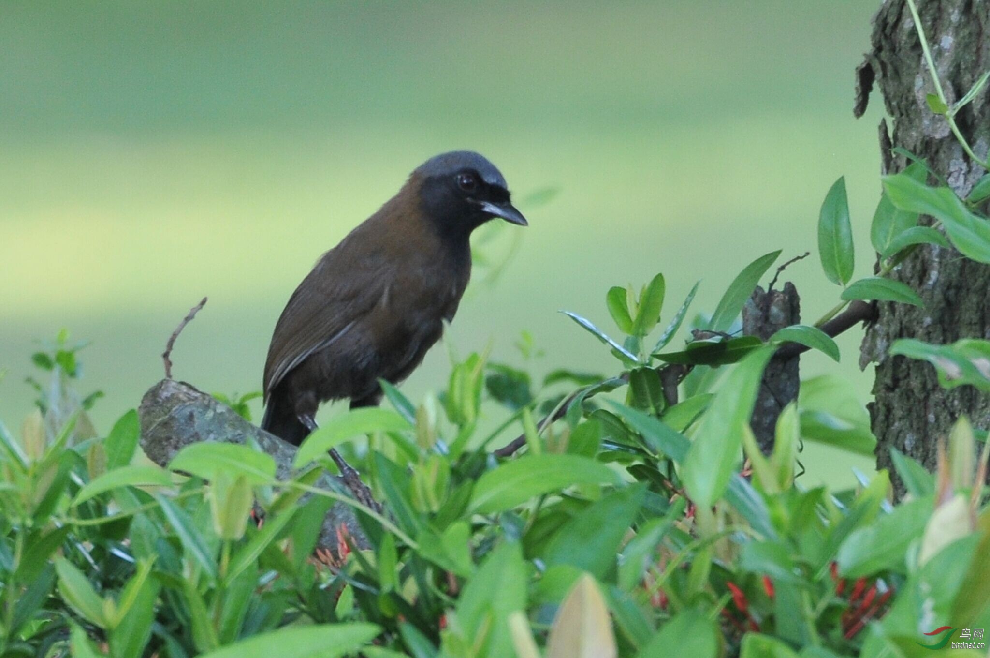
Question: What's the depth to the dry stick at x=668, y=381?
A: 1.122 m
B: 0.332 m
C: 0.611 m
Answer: A

